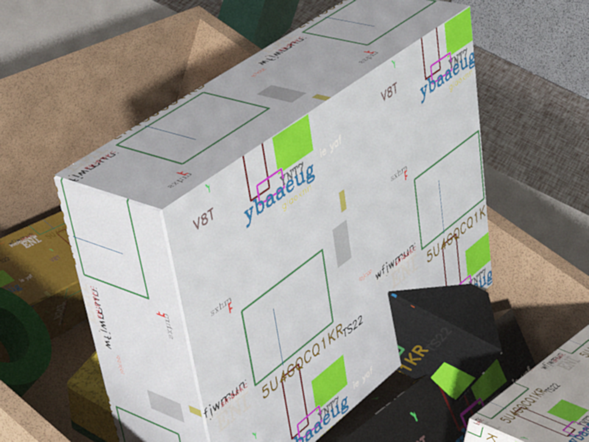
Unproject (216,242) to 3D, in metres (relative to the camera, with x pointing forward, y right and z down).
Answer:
(0.564, -0.030, 0.008)

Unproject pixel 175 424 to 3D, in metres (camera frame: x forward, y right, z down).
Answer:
(0.599, -0.048, 0.082)

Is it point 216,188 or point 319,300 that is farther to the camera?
point 319,300

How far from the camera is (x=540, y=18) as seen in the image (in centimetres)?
238.6

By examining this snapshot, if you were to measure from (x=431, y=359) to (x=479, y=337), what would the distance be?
0.024 meters

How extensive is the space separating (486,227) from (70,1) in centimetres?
43.7

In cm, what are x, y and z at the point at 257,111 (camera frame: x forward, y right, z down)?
(59.6, -1.5, -4.4)

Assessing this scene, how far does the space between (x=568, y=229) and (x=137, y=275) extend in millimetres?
493

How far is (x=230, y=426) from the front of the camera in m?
0.597

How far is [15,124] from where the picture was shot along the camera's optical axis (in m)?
0.751

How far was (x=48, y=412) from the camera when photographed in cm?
73.4

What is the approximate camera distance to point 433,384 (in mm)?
690

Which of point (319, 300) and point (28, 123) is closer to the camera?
point (319, 300)

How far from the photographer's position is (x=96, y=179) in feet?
1.849

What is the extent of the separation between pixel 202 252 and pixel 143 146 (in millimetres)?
53

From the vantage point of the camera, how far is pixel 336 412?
0.654 metres

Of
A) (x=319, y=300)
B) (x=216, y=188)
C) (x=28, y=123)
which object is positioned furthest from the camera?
(x=28, y=123)

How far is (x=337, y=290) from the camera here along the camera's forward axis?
24.90 inches

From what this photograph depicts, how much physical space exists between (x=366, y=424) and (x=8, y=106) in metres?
0.242

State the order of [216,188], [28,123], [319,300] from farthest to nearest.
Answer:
[28,123] > [319,300] > [216,188]

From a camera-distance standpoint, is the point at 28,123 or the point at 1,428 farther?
the point at 28,123

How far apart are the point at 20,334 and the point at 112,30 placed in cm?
37.1

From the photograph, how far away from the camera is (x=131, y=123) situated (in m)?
0.842
